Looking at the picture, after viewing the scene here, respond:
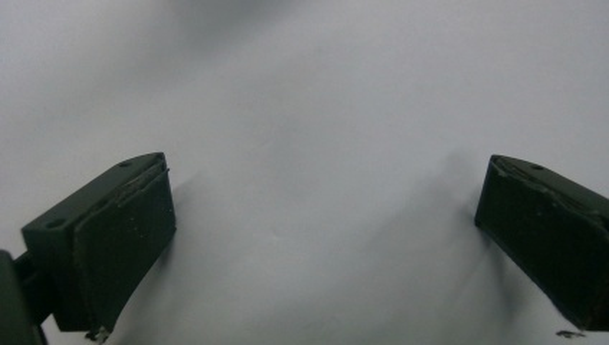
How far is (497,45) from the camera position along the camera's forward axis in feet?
0.42

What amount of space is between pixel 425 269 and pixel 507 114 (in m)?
0.07

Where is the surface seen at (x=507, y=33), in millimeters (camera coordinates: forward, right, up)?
(130, 86, 59)

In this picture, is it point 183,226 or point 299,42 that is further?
point 299,42

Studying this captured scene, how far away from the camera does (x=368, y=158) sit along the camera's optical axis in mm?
106

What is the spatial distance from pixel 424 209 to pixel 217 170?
2.69 inches

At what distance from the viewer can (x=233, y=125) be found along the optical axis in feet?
0.36

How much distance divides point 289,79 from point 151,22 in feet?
0.21

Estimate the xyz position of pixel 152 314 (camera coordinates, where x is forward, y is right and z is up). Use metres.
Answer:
(0.087, -0.043, -0.040)

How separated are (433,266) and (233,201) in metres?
0.06

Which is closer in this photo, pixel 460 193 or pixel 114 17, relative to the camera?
pixel 460 193

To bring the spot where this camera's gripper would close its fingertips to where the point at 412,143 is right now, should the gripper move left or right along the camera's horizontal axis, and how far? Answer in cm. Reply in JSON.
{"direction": "right", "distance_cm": 2.8}

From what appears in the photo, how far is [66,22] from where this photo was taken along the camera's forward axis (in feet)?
0.42

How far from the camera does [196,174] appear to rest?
10.3 centimetres

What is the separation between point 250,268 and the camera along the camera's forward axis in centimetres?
9.2

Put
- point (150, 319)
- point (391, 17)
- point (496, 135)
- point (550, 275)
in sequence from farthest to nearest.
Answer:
point (391, 17) → point (496, 135) → point (150, 319) → point (550, 275)

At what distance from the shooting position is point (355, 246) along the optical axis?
95mm

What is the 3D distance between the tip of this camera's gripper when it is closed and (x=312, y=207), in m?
0.02

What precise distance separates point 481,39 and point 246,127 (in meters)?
0.10

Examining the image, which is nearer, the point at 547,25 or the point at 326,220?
the point at 326,220

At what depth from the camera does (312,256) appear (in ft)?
0.31

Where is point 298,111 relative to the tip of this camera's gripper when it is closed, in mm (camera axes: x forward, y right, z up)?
(1, -12, 24)

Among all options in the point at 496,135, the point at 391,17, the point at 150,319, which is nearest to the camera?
the point at 150,319

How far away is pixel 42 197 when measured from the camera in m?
0.10

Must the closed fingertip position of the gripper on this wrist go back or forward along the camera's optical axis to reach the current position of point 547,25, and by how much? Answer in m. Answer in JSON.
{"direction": "forward", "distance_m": 0.021}

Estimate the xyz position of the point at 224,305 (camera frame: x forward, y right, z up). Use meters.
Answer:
(0.088, -0.023, -0.038)
